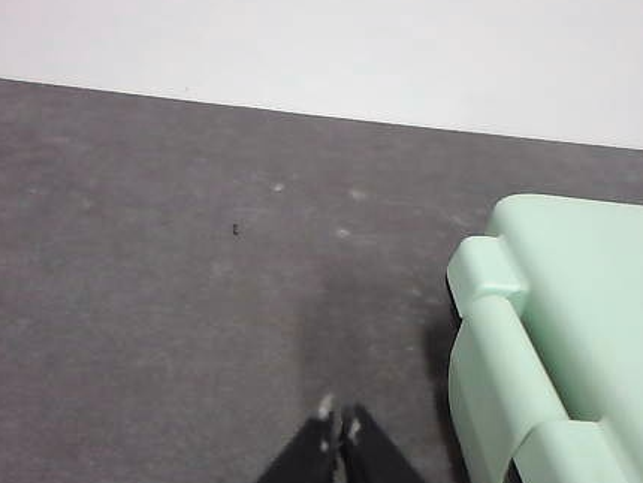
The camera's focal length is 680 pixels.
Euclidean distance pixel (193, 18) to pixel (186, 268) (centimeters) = 34.8
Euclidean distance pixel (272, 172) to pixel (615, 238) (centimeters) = 31.1
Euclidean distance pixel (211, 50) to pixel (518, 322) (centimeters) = 50.8
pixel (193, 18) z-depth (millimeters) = 672
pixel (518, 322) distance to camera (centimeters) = 27.1
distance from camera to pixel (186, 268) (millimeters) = 415
